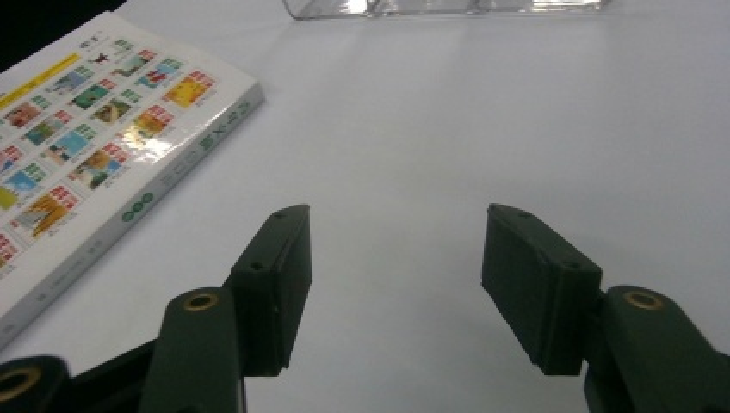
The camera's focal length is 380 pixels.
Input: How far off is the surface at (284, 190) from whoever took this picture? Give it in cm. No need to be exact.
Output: It's roughly 20 centimetres from the lens.
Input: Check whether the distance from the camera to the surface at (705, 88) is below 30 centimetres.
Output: yes
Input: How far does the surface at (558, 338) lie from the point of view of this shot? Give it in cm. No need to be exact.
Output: 7 centimetres, roughly.
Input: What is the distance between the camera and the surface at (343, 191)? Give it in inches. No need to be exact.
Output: Somewhere near 7 inches.
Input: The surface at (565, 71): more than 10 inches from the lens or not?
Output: no
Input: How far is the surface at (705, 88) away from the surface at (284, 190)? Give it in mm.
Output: About 202 millimetres apart.
